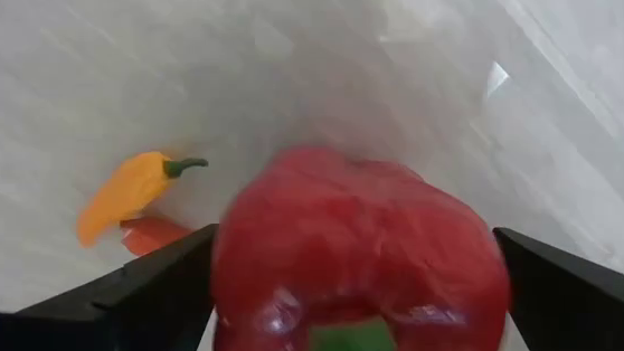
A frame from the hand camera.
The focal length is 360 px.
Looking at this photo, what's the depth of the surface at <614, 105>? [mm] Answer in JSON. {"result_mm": 117}
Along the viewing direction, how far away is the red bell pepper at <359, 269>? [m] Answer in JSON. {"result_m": 0.069}
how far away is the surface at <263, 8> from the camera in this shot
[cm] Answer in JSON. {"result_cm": 10.7}
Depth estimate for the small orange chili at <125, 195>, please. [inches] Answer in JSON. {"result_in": 5.0}
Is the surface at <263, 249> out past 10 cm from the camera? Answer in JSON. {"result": false}
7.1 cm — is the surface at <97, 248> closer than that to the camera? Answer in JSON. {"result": false}
